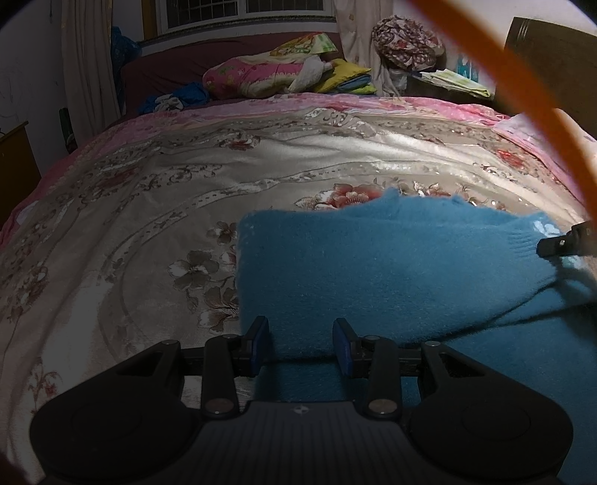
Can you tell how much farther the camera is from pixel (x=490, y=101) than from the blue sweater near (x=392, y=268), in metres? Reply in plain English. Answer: 0.81 m, approximately.
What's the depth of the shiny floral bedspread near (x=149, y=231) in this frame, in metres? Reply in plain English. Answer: Its depth is about 0.30 m.
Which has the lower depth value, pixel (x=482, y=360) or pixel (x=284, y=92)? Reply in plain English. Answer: The nearer one is pixel (x=482, y=360).
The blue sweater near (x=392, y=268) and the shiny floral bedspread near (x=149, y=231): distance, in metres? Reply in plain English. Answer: Close to 0.27 m.
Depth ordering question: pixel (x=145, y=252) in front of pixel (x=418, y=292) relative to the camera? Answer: No
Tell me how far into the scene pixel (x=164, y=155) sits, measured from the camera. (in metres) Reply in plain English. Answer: Close to 0.48 m.
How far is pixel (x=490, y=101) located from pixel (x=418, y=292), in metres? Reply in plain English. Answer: Approximately 1.49 m.
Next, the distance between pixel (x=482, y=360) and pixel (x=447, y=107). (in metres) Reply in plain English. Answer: approx 1.10 m
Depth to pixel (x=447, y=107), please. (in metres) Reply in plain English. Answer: I'd estimate 0.89 m.
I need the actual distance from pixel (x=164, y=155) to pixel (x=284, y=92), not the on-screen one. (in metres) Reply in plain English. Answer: 1.05 m
